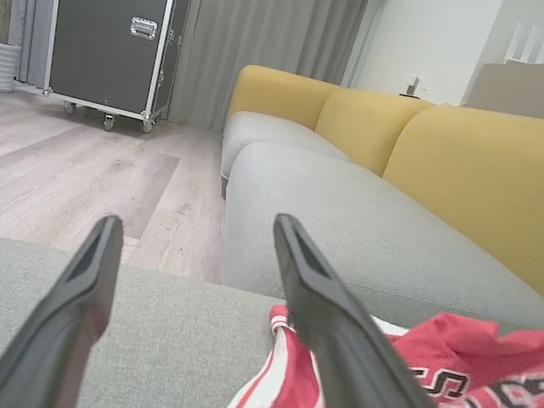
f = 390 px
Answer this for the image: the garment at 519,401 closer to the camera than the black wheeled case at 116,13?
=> Yes
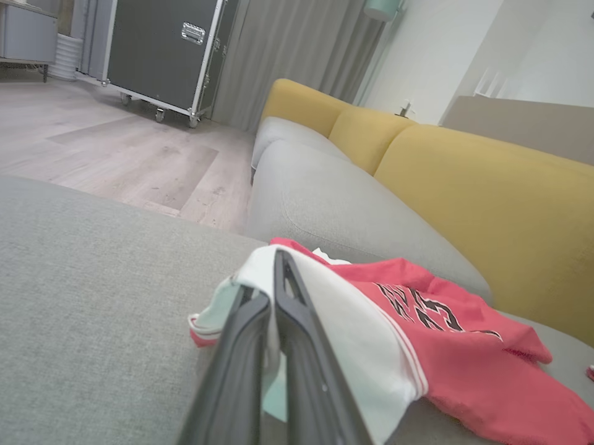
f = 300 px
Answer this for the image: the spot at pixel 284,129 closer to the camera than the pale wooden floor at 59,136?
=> No
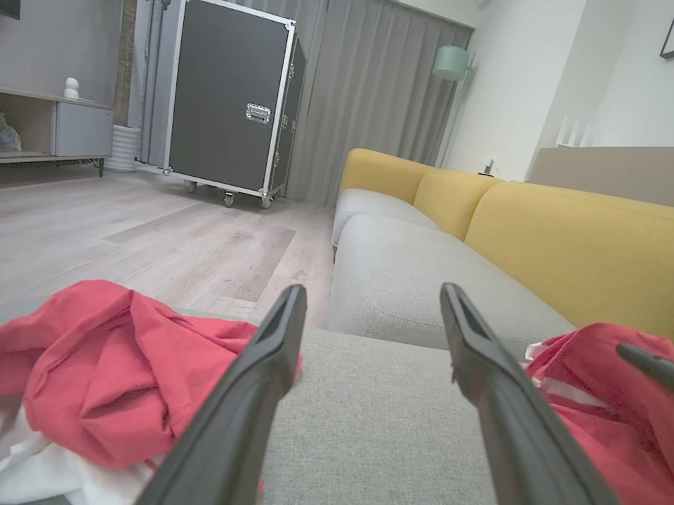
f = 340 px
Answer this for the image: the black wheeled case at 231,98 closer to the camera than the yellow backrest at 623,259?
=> No
